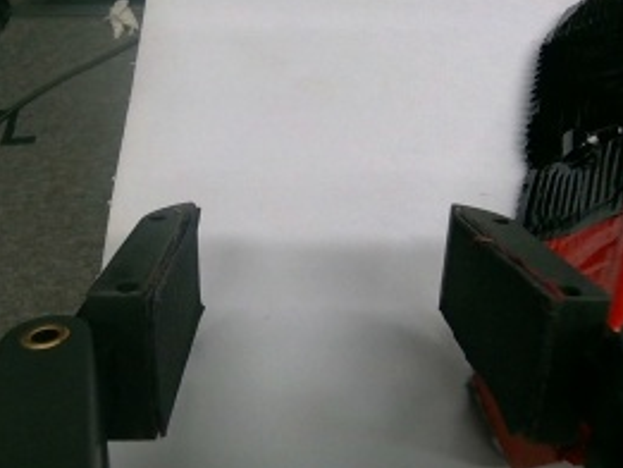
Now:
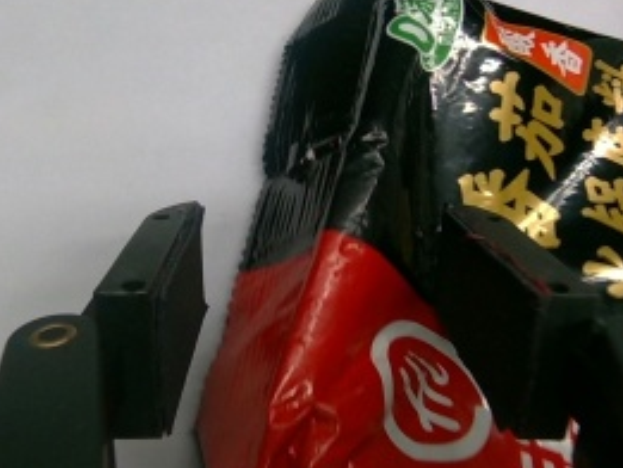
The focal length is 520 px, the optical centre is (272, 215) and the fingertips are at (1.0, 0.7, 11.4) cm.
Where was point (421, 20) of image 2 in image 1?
out of view
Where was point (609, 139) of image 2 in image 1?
out of view
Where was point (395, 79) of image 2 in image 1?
out of view
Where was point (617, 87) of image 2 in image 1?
out of view
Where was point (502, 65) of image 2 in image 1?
out of view
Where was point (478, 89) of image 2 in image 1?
out of view
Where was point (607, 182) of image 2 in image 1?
out of view
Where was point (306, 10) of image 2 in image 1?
[559, 17]
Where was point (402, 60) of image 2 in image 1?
out of view
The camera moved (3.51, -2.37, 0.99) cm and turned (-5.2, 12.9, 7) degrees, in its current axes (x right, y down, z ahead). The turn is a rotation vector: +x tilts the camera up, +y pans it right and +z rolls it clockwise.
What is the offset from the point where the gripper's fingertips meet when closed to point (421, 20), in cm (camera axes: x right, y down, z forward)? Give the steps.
Same point in image 1: out of view, so can't triangulate
Depth by eye ≈ 13.3 cm
Right of the camera = (x − centre x) × depth / focal length = (421 − 272) × 13.3 / 520 = 3.8 cm
Down from the camera = (y − centre y) × depth / focal length = (20 − 215) × 13.3 / 520 = -5.0 cm
Offset = (right, down, depth) − fingertips = (3.8, -5.0, 13.3) − (1.0, 0.7, 11.4) = (2.8, -5.7, 1.9) cm
Between the fingers? no
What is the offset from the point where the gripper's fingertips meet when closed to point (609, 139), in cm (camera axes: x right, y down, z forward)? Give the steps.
Same point in image 1: out of view, so can't triangulate
Depth by eye ≈ 12.8 cm
Right of the camera = (x − centre x) × depth / focal length = (609 − 272) × 12.8 / 520 = 8.3 cm
Down from the camera = (y − centre y) × depth / focal length = (139 − 215) × 12.8 / 520 = -1.9 cm
Offset = (right, down, depth) − fingertips = (8.3, -1.9, 12.8) − (1.0, 0.7, 11.4) = (7.3, -2.6, 1.4) cm
Between the fingers? no
